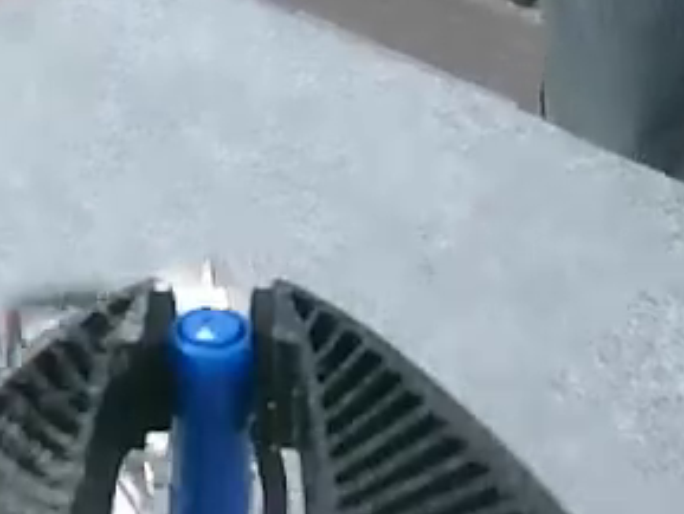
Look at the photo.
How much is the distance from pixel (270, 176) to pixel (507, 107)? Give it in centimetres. 13.5
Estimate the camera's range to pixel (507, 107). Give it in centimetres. 58.6
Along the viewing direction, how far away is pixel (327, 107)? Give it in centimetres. 59.5
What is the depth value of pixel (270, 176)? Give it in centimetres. 56.3
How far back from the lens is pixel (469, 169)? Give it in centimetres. 55.8
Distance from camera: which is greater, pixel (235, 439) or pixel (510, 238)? pixel (510, 238)
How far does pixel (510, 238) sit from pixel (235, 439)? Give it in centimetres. 40.7
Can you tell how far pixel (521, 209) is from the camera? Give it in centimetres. 53.8
